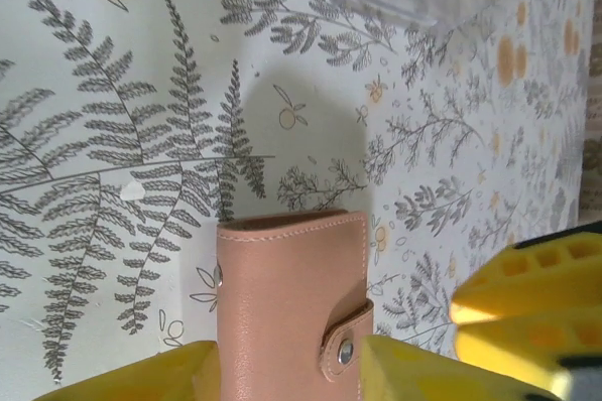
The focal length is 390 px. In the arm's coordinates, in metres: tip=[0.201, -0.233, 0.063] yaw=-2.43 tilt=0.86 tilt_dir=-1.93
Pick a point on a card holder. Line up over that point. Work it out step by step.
Card holder: at (285, 323)
Going straight down, the gripper lands at: (181, 310)
Offset right in the picture: about 0.027 m
Offset up in the picture: about -0.006 m
Picture right, in the arm's axes = (cos(yaw), sin(yaw)) = (cos(-2.43), sin(-2.43)) = (-0.757, -0.653)
Picture up, in the arm's axes = (-sin(yaw), cos(yaw)) = (0.653, -0.757)
Move = offset right * picture right + offset up * picture up = 0.027 * (-0.757, -0.653) + (-0.006) * (0.653, -0.757) = (-0.024, -0.013) m
Goal = tip + move = (0.201, -0.233) + (-0.024, -0.013) = (0.177, -0.246) m
Length of the move = sqrt((-0.024)^2 + (-0.013)^2) = 0.027 m
Lined up to begin with (within 0.02 m)? 0.027 >= 0.02, so no
